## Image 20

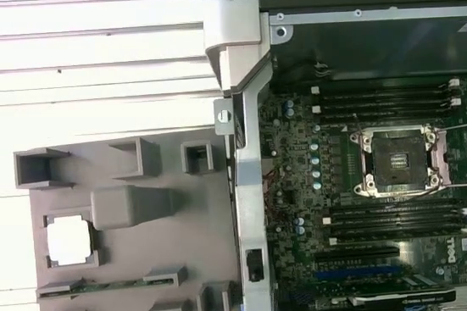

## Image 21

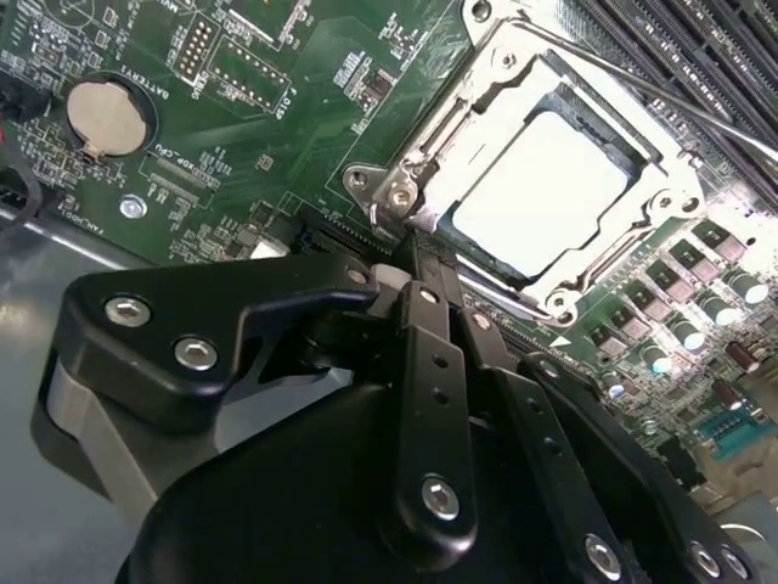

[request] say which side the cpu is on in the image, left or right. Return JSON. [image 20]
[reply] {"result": "left"}
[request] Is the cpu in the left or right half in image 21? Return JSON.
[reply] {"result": "right"}
